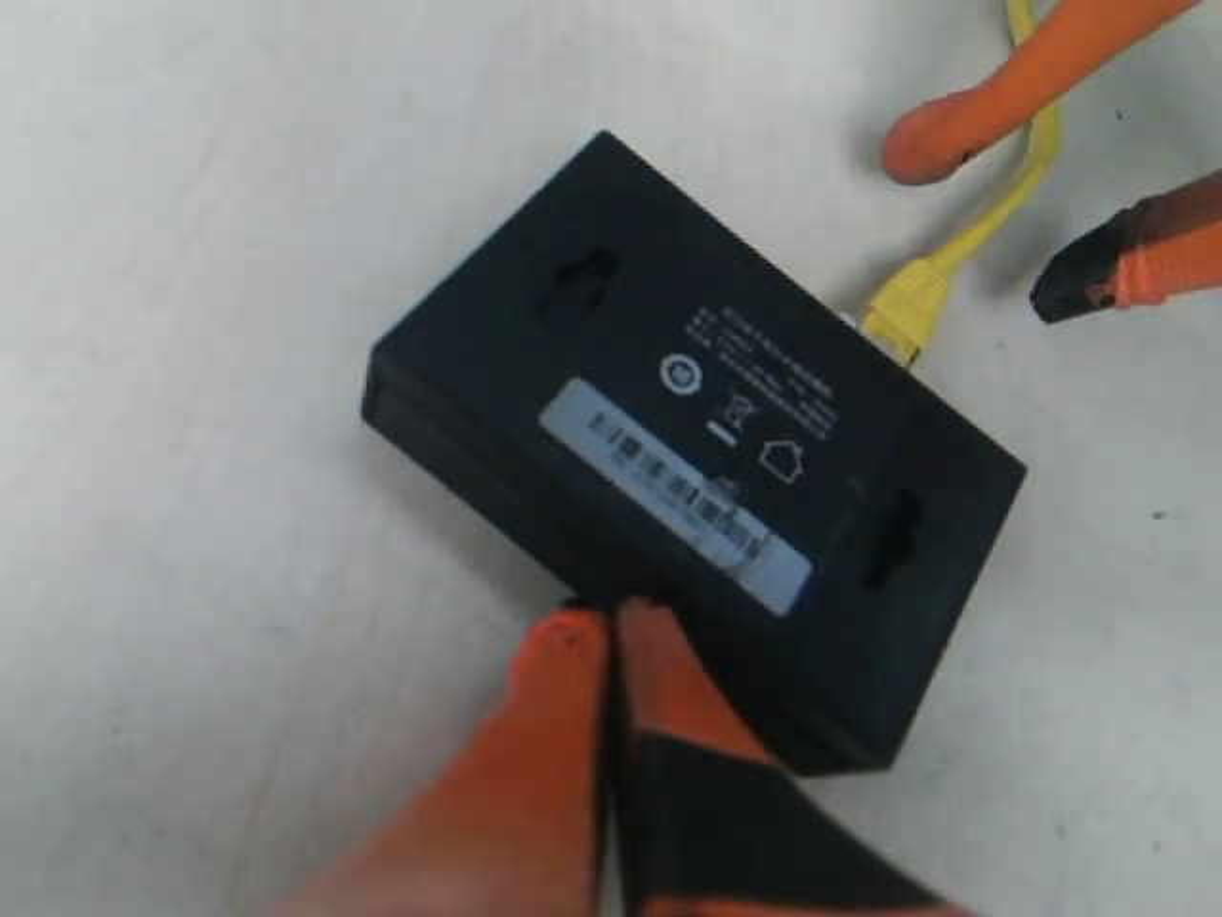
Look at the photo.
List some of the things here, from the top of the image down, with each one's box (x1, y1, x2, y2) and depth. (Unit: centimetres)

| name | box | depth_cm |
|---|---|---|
| yellow ethernet cable | [861, 0, 1060, 367] | 16.2 |
| black network switch box | [363, 134, 1025, 774] | 11.9 |

